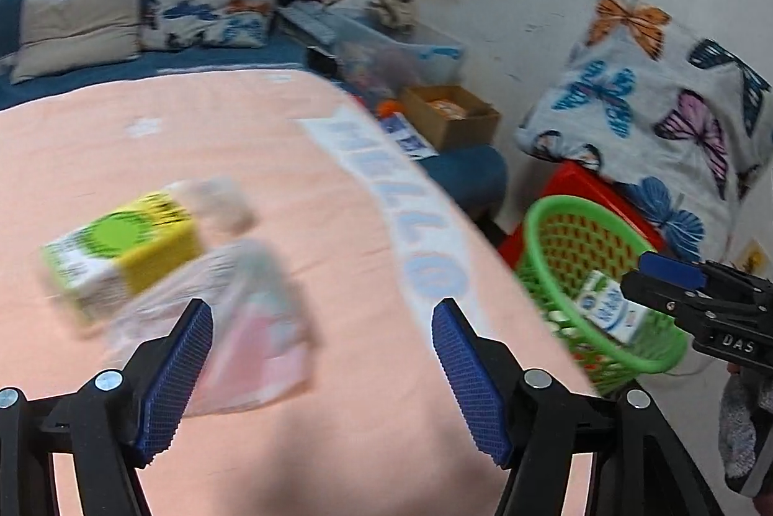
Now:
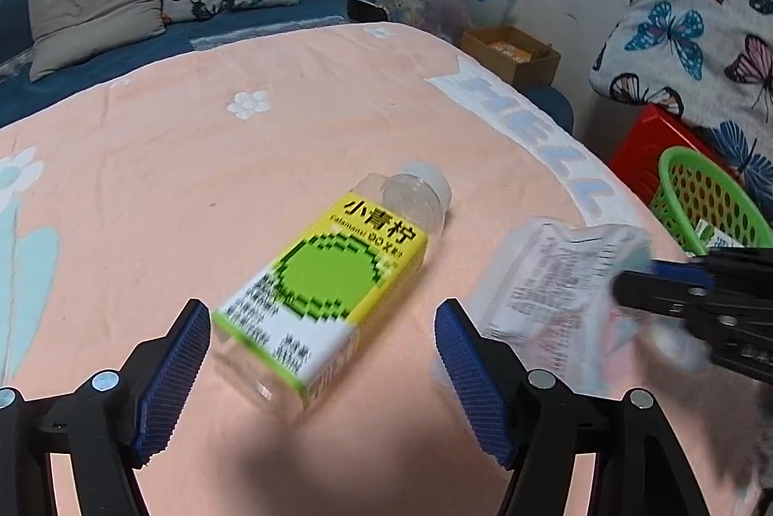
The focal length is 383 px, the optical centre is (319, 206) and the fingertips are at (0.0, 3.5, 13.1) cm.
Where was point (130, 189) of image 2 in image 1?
[41, 177]
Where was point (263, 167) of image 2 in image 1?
[132, 173]
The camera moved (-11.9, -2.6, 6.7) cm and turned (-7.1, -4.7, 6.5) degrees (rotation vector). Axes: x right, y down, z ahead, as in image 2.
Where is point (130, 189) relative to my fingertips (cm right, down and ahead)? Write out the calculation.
Match in image 1: (41, 177)
Lens distortion: too large to triangulate
Estimated depth ≈ 26.7 cm
Right of the camera ≈ -14.4 cm
Down from the camera ≈ -1.4 cm
Offset = (right, down, depth) − fingertips = (-14.4, -1.4, 26.7) − (0.0, 3.5, 13.1) = (-14.4, -4.9, 13.6) cm
Between the fingers? no
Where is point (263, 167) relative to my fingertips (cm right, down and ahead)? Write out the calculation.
Match in image 1: (132, 173)
Lens distortion: too large to triangulate
Estimated depth ≈ 28.1 cm
Right of the camera = (x − centre x) × depth / focal length = (263 − 319) × 28.1 / 383 = -4.1 cm
Down from the camera = (y − centre y) × depth / focal length = (167 − 206) × 28.1 / 383 = -2.9 cm
Offset = (right, down, depth) − fingertips = (-4.1, -2.9, 28.1) − (0.0, 3.5, 13.1) = (-4.1, -6.4, 15.0) cm
Between the fingers? no
